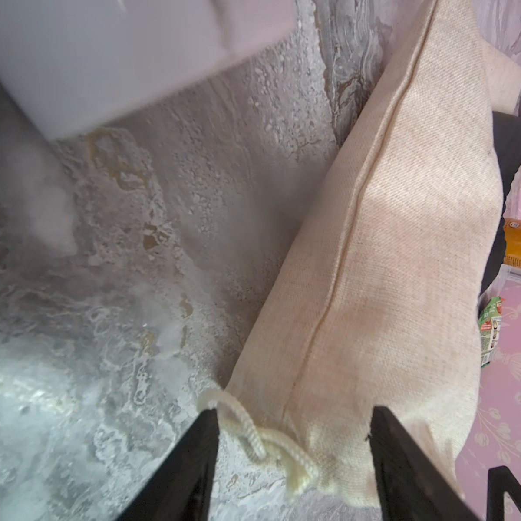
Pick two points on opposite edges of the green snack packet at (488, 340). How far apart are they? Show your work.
Physical size ≈ 13.0 cm
Edges: (487, 364), (491, 299)
Size in pixels = √((491 - 487)² + (364 - 299)²) = 65 px
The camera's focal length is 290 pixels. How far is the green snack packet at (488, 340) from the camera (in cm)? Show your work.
Depth = focal length × physical size / size in pixels = 290 × 13.0 / 65 = 58.0 cm
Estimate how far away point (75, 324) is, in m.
0.106
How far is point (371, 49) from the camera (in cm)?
17.4
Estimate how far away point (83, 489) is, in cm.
12.3
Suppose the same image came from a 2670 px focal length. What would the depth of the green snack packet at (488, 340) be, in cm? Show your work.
Depth = focal length × physical size / size in pixels = 2670 × 13.0 / 65 = 534.0 cm
